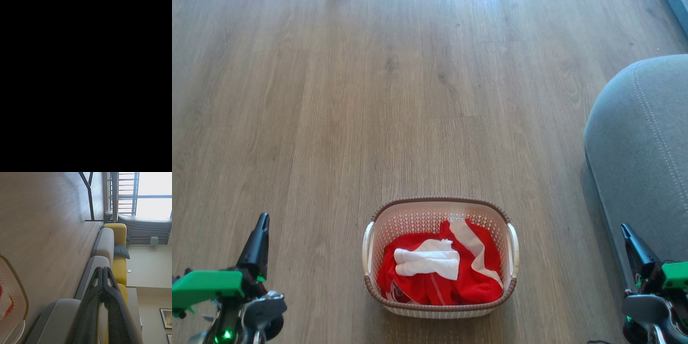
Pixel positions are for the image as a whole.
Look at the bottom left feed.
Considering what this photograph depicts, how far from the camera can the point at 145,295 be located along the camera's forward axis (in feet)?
8.13

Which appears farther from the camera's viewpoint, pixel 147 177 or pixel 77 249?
pixel 147 177

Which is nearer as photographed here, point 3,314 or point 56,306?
point 3,314

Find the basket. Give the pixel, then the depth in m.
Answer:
[20, 299], 0.516 m

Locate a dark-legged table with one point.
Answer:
(97, 191)

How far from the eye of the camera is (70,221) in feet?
4.20

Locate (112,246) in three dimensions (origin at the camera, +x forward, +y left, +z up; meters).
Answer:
(2.309, -0.492, 0.224)

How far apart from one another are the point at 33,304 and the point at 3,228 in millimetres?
455

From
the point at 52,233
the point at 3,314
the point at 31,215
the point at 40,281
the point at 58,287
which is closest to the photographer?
the point at 3,314

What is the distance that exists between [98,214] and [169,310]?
92.90 inches

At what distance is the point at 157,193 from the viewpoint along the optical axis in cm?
295.5

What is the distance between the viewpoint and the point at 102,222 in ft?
10.43

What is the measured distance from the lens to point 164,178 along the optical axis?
8.938 ft

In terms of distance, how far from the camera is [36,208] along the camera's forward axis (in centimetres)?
80.1

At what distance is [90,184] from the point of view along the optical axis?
1.57 m

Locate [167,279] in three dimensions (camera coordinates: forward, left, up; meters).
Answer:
(2.414, -1.716, -0.461)

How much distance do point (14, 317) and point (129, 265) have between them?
2744mm

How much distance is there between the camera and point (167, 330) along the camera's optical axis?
6.240 ft

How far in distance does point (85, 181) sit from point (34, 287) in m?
1.23
